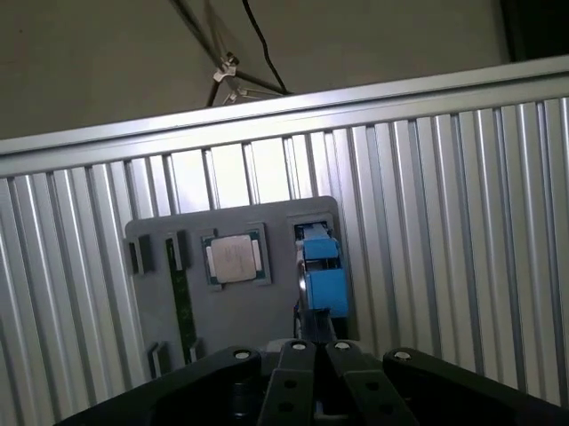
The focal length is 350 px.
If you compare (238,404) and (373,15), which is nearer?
(238,404)

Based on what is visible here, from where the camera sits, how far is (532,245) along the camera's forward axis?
33.8 centimetres

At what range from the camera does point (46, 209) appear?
0.347 metres

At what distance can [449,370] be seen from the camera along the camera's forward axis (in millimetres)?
97

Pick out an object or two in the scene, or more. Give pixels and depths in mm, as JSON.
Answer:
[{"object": "green memory stick", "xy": [180, 302], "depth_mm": 325}, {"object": "CPU chip", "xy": [234, 260], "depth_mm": 325}, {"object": "disk", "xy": [321, 285], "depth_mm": 189}]

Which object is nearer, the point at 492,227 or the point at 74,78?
the point at 492,227

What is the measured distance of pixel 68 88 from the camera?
1.168m

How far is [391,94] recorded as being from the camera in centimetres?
33.5

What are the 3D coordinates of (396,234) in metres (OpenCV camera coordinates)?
(0.109, 0.016, 0.340)

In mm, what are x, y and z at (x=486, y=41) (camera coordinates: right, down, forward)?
(639, -558, 1098)

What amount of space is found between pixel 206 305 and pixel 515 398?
29.1 centimetres

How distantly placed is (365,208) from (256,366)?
0.837 ft

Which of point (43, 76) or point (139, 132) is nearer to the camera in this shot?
point (139, 132)

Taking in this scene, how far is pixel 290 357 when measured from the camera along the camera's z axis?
10.7cm

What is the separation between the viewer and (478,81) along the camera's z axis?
0.334 m

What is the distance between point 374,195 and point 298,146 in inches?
3.44

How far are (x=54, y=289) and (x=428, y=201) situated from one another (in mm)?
380

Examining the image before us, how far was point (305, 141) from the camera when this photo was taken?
338mm
